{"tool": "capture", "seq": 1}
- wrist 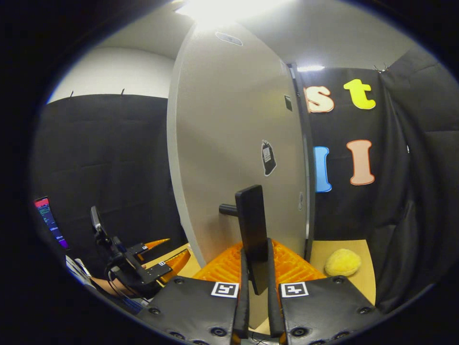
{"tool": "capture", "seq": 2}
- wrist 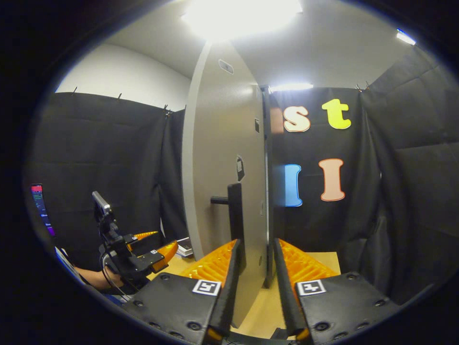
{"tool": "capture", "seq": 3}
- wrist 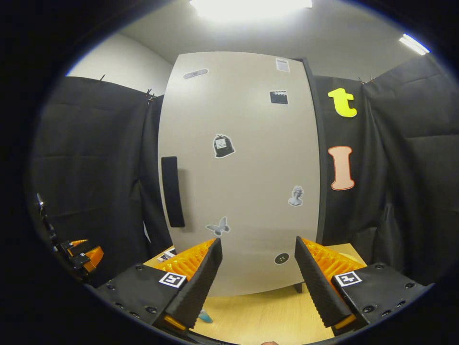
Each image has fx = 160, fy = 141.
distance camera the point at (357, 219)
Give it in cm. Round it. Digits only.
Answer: 69
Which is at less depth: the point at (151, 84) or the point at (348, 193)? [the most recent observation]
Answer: point at (348, 193)
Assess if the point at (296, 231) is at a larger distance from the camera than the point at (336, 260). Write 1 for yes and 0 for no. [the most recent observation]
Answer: 1
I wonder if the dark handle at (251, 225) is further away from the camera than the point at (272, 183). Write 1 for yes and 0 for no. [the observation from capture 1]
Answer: 0
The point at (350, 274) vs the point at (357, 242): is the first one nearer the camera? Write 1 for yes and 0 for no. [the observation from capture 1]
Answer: 1
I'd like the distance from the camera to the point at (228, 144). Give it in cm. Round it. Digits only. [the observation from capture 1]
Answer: 15
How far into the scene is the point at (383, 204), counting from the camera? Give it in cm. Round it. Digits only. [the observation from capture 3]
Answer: 58
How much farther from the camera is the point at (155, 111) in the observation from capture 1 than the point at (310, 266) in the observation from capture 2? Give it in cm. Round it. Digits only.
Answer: 118
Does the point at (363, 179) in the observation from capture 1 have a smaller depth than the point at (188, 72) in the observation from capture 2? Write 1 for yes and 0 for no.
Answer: 1
